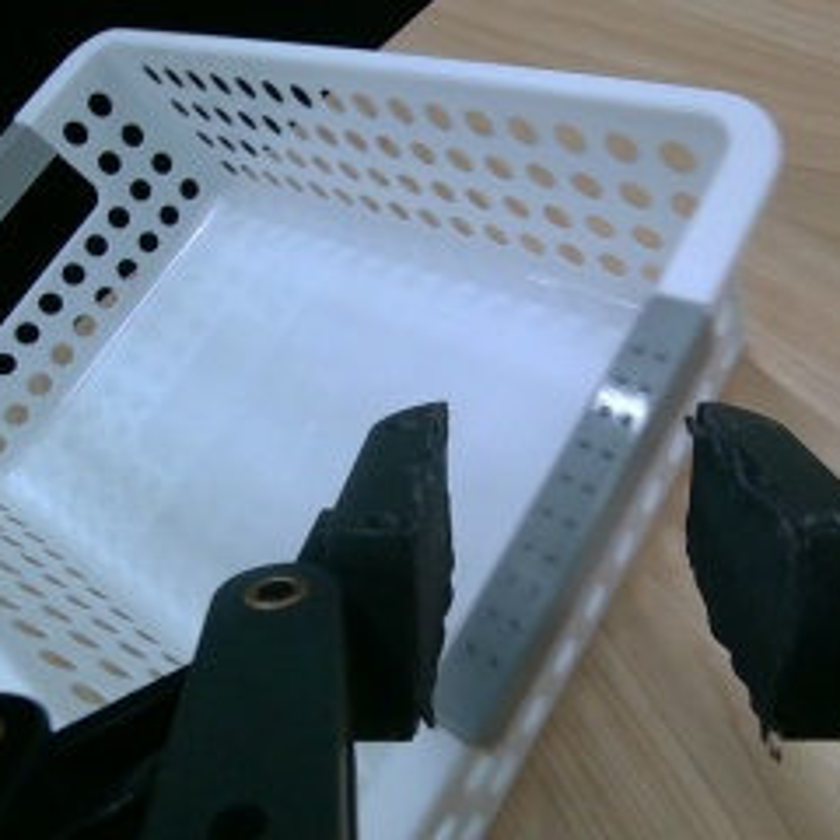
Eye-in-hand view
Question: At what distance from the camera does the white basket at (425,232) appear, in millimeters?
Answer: Maybe 264 mm.

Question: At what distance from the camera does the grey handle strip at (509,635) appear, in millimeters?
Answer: Maybe 117 mm.

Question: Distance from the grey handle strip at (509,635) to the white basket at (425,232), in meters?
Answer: approx 0.18 m

